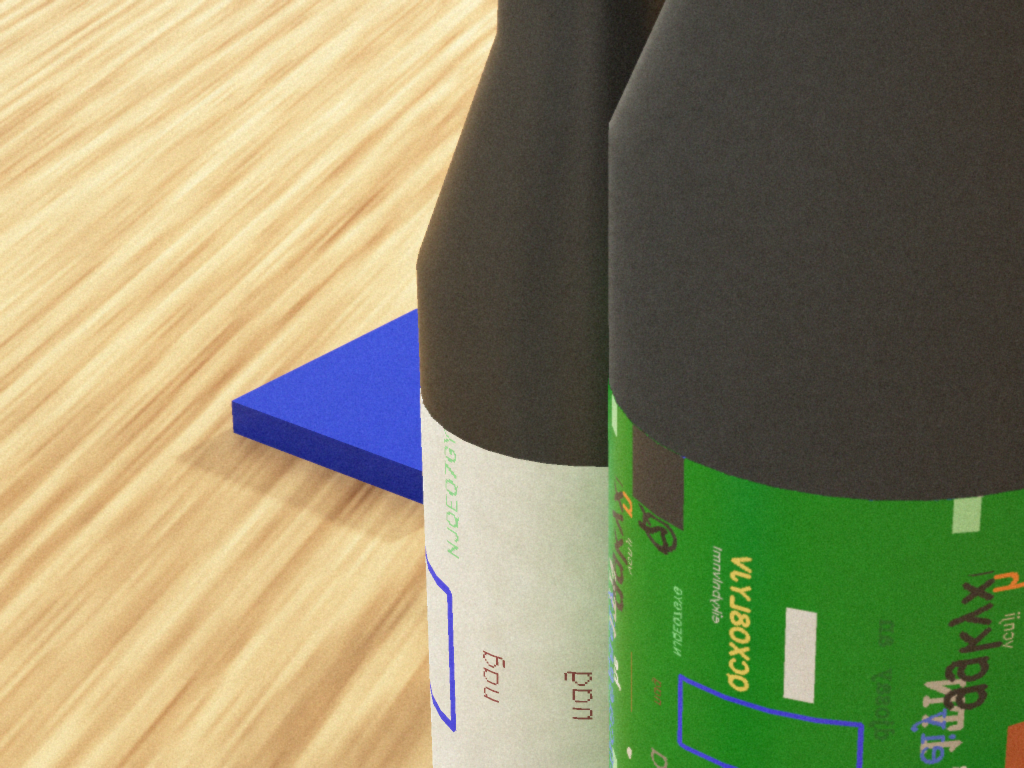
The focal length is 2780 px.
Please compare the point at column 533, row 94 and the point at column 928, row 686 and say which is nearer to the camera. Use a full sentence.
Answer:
Between the point at column 533, row 94 and the point at column 928, row 686, the lens is nearest to the point at column 928, row 686.
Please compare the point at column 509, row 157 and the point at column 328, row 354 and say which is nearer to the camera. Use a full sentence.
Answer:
Between the point at column 509, row 157 and the point at column 328, row 354, the lens is nearest to the point at column 509, row 157.
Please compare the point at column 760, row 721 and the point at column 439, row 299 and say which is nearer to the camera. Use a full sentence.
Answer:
Between the point at column 760, row 721 and the point at column 439, row 299, the lens is nearest to the point at column 760, row 721.
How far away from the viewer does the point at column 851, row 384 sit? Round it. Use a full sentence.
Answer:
The point at column 851, row 384 is at a depth of 35 centimeters.
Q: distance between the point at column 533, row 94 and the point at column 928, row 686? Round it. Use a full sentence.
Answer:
The Euclidean distance from the point at column 533, row 94 to the point at column 928, row 686 measures 12 centimeters.
